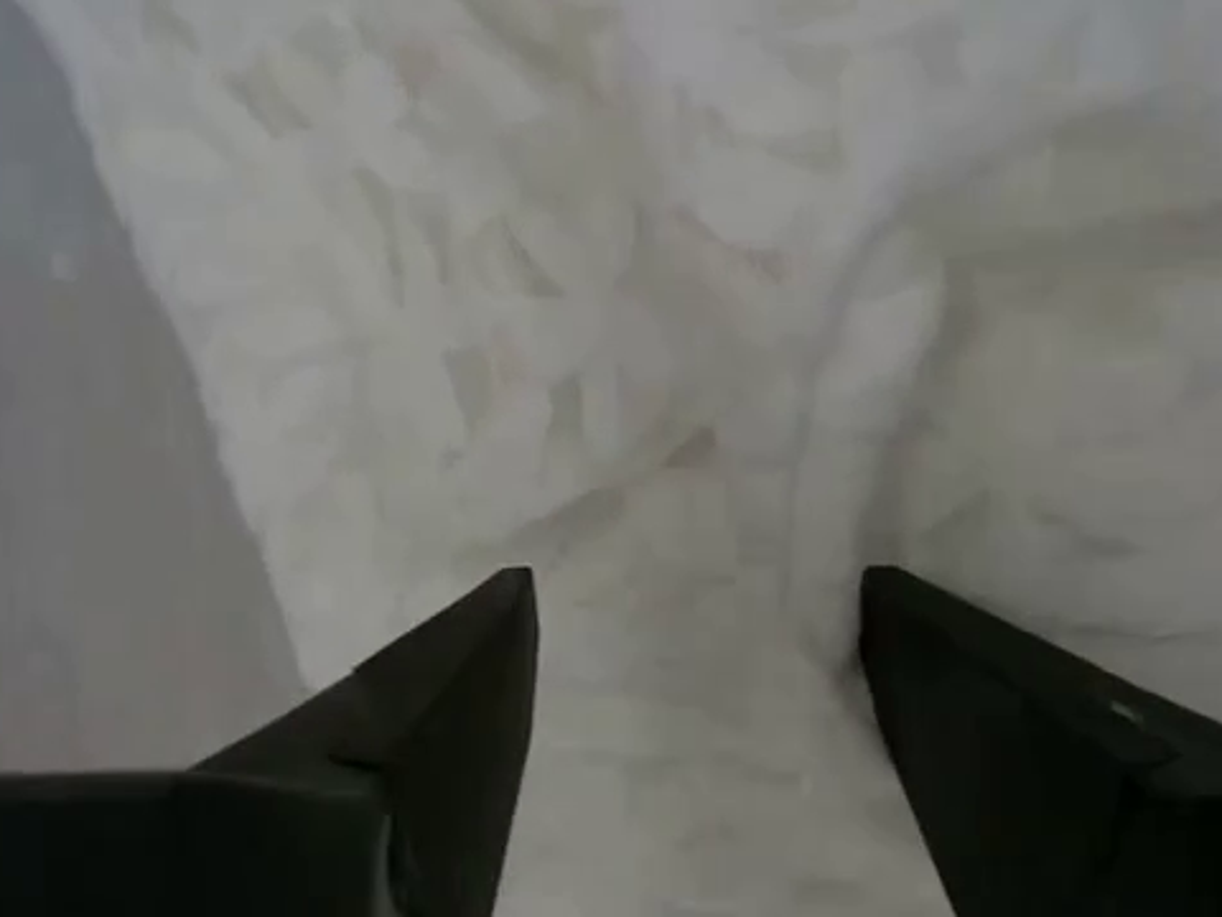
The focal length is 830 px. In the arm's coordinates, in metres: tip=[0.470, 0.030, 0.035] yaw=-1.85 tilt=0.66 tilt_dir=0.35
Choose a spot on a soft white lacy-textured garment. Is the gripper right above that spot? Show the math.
Soft white lacy-textured garment: at (1017, 373)
Where the gripper would land: (720, 610)
Error right in the image ≈ 0.041 m
Error up in the image ≈ 0.030 m
Image right, in the arm's axes = (cos(yaw), sin(yaw)) = (cos(-1.85), sin(-1.85)) = (-0.276, -0.961)
Image up, in the arm's axes = (-sin(yaw), cos(yaw)) = (0.961, -0.276)
Move = error right · image right + error up · image up = 0.041 · (-0.276, -0.961) + 0.030 · (0.961, -0.276) = (0.018, -0.048) m
Goal = tip + move = (0.470, 0.030) + (0.018, -0.048) = (0.488, -0.018) m
Distance to move = √(0.018² + (-0.048)²) = 0.051 m
Lined up (within 0.02 m)? 0.051 ≥ 0.02, so no
